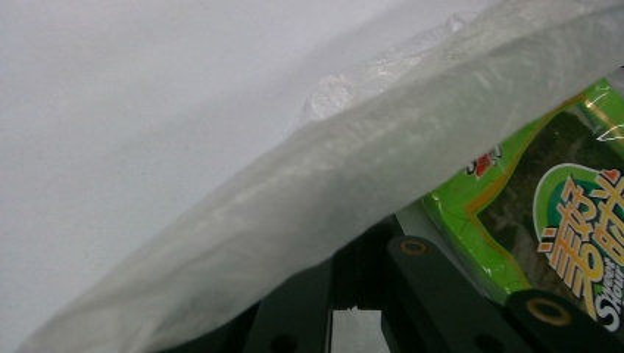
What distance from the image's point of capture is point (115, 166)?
108 mm

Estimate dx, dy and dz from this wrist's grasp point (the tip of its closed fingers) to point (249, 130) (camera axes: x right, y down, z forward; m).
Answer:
(-0.034, -0.024, 0.011)

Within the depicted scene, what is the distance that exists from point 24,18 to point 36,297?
0.099m

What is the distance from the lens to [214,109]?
4.83 inches

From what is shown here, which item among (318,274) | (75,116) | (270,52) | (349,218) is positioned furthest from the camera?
(270,52)

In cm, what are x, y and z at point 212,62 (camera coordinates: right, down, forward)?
(-4.0, -4.6, 12.8)

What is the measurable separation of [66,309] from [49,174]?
46mm

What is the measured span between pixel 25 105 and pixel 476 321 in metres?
0.143

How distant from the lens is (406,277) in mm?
60

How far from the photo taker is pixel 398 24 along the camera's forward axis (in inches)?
6.32

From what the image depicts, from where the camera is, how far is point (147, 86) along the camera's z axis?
0.119m

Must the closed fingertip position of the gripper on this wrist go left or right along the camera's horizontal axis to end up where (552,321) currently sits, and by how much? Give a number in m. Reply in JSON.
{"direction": "right", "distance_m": 0.028}

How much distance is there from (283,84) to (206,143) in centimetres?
4.1

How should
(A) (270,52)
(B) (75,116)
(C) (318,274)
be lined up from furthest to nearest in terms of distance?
(A) (270,52)
(B) (75,116)
(C) (318,274)

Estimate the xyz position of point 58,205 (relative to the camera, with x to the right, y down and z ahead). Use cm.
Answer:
(-8.0, 0.9, 10.0)

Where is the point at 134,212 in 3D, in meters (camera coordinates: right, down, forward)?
(-0.058, 0.012, 0.105)

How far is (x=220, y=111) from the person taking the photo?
123 millimetres

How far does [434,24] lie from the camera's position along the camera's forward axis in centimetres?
16.7

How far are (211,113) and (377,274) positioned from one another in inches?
3.36

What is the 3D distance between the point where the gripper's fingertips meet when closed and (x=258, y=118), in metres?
0.045

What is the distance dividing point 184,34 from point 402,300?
0.416 feet

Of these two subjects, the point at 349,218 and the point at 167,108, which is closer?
the point at 349,218

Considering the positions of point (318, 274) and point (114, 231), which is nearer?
point (318, 274)

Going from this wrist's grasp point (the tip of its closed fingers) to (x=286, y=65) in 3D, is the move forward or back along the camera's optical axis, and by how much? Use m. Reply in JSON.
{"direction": "forward", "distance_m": 0.024}

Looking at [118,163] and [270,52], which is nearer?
[118,163]

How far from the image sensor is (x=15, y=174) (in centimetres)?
10.0

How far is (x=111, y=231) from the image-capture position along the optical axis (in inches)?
4.01
